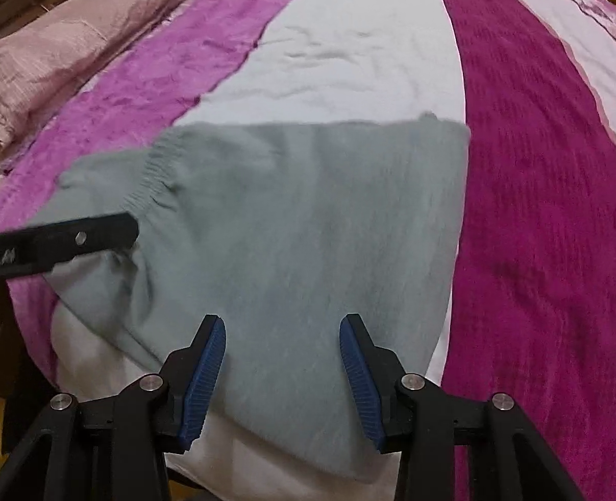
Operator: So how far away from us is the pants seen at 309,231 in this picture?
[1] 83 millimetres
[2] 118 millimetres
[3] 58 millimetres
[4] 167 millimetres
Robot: [4]
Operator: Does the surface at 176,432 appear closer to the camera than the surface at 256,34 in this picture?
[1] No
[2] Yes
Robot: [2]
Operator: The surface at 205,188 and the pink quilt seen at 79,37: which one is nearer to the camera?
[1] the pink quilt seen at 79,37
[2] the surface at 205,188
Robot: [2]
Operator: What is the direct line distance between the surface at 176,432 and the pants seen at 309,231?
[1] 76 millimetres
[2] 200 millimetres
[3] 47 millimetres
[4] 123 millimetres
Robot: [4]
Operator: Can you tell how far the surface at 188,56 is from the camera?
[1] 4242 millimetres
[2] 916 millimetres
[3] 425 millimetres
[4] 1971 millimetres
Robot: [3]
